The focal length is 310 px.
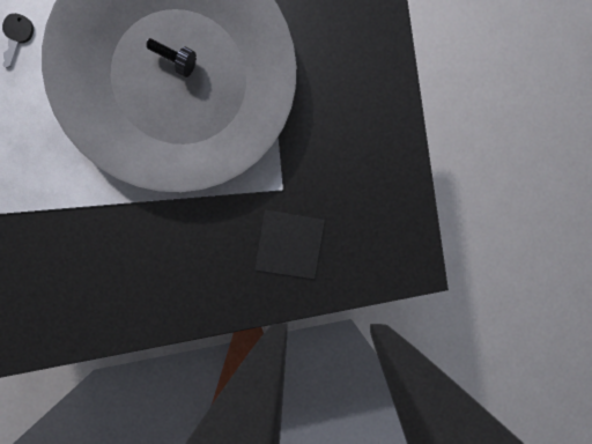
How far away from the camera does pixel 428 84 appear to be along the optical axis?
0.927 m

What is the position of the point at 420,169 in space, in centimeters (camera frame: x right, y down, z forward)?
(13.0, -5.5, 32.2)

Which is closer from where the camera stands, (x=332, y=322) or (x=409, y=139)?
(x=409, y=139)

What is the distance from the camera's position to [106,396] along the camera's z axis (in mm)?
729

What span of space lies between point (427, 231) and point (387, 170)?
0.254 feet

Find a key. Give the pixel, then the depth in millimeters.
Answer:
[15,35], 280 millimeters

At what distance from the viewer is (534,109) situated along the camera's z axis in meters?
0.958

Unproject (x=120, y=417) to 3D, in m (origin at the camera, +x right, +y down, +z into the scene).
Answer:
(-0.360, 0.403, 0.633)

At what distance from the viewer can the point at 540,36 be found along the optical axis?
94.9 cm

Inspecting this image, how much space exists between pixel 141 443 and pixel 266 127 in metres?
0.600

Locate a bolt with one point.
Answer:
(180, 59)

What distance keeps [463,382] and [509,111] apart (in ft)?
2.823

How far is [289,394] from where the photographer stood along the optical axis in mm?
616

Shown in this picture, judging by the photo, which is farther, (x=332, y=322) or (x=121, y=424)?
(x=332, y=322)

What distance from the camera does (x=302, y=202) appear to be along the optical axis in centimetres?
31.3

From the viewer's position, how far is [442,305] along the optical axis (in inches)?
37.89

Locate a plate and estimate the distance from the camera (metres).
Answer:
(160, 104), 0.292 metres

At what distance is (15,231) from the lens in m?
0.293

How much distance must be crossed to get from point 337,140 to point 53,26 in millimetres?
268

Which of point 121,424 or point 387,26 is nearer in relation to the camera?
point 387,26
